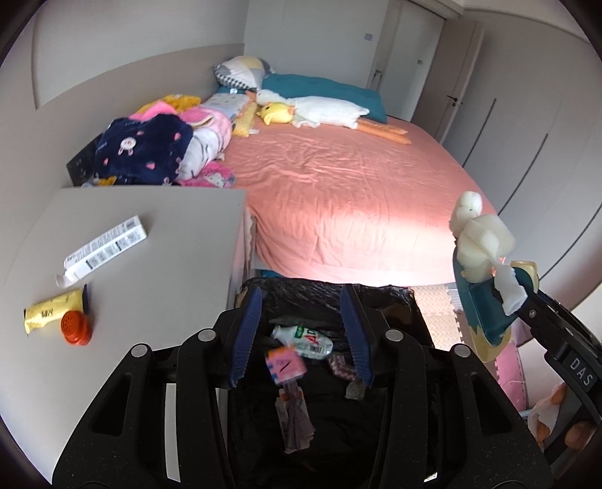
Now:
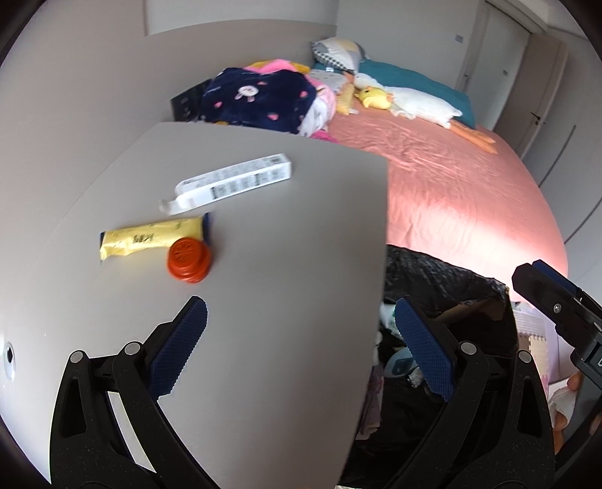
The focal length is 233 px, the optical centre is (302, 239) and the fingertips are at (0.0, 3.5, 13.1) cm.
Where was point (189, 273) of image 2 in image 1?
[76, 338]
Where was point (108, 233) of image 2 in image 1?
[27, 309]
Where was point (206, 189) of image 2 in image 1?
[82, 262]
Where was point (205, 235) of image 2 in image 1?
[84, 305]
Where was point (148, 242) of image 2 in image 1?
[50, 315]
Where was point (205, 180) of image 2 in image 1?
[81, 254]
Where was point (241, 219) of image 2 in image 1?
[110, 286]
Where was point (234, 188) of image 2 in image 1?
[102, 257]
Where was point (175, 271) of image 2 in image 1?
[67, 338]
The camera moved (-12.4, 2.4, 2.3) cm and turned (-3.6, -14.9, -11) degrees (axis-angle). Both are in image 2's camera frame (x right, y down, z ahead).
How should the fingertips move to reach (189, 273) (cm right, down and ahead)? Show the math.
In image 1: (76, 338)
Lens distortion: too large to triangulate
Depth by eye ≈ 18.8 cm
Right of the camera ≈ -10.1 cm
Down from the camera ≈ 3.0 cm
Offset = (right, down, depth) − fingertips = (-10.1, 3.0, 18.8) − (0.0, 3.5, 13.1) = (-10.1, -0.5, 5.7) cm
Would closing now pinch that exact spot? no
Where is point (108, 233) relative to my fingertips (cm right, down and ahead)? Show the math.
In image 1: (27, 309)
Lens distortion: too large to triangulate
Depth by eye ≈ 20.3 cm
Right of the camera ≈ -23.0 cm
Down from the camera ≈ -0.7 cm
Offset = (right, down, depth) − fingertips = (-23.0, -0.7, 20.3) − (0.0, 3.5, 13.1) = (-23.0, -4.2, 7.2) cm
Would closing now pinch that exact spot? no
